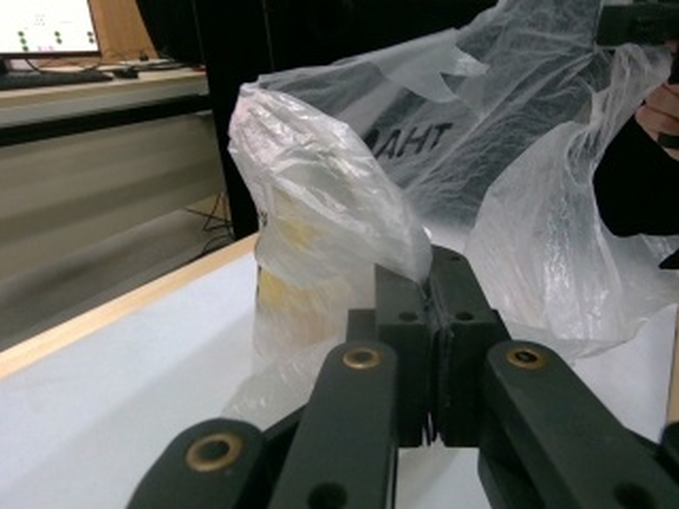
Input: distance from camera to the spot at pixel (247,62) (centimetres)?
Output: That's 151.2 centimetres.
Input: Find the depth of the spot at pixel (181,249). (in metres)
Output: Roughly 2.178 metres.
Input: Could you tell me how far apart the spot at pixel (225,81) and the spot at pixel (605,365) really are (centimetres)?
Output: Straight line: 139.2 centimetres.
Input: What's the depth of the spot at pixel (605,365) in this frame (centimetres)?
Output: Approximately 41.6 centimetres.
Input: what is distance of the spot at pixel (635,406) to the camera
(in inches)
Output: About 14.6 inches.
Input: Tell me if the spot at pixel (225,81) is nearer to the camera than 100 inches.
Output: yep
